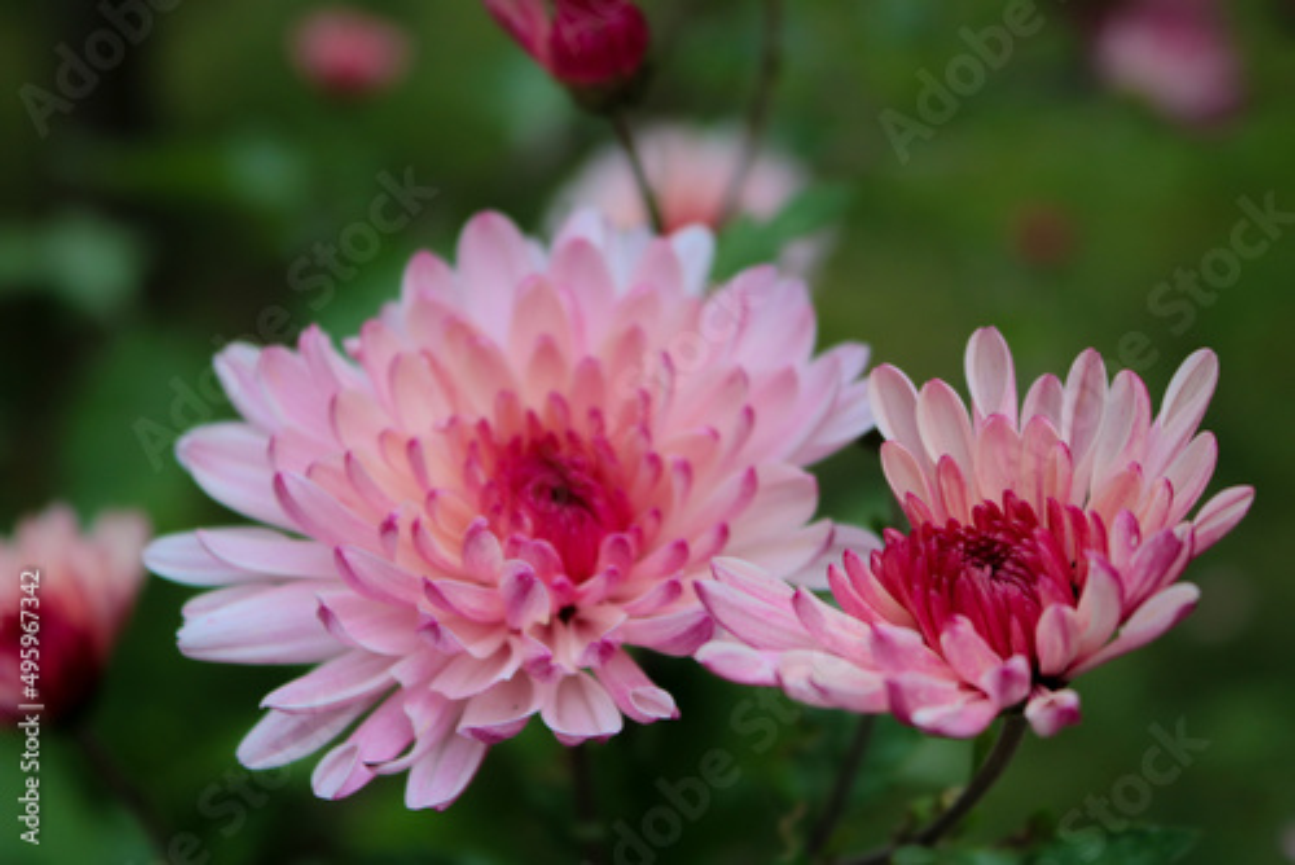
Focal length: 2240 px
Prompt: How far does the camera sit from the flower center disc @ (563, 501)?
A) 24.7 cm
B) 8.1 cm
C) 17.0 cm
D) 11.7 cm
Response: A

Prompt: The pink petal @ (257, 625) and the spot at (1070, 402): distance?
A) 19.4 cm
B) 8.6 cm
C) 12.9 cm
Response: B

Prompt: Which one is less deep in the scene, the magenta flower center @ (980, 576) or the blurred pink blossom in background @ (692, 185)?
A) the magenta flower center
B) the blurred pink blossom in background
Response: A

